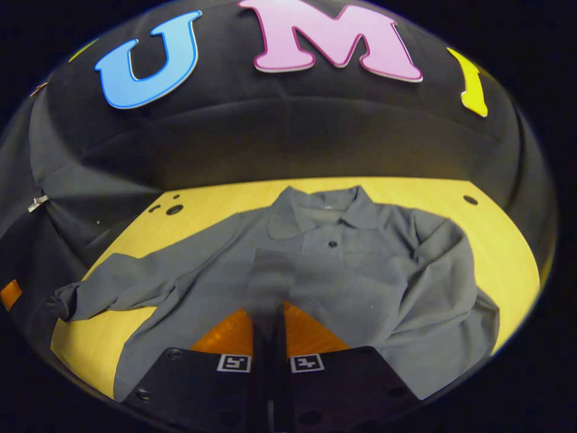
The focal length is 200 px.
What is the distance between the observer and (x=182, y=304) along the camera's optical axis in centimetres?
21.1

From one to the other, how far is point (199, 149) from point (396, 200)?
485mm

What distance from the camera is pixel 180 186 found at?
50.7 cm

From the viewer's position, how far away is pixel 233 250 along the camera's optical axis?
306mm

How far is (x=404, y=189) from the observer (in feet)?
1.424

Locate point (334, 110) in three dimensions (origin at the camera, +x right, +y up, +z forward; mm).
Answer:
(104, 253, 342)

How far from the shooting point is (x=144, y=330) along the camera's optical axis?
15.7 cm

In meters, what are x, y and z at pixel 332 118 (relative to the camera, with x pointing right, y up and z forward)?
(0.099, 0.239, 0.358)

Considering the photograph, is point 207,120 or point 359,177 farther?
point 359,177

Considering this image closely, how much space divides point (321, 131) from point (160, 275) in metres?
0.450

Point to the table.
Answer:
[506, 240]

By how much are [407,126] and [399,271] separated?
14.97 inches

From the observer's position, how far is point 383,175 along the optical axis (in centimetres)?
48.9

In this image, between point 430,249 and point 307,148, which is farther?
point 307,148

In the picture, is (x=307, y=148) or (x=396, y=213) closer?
(x=396, y=213)

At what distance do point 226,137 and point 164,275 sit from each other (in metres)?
0.347

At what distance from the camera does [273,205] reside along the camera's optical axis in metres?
0.406

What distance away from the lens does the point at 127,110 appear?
0.865 ft
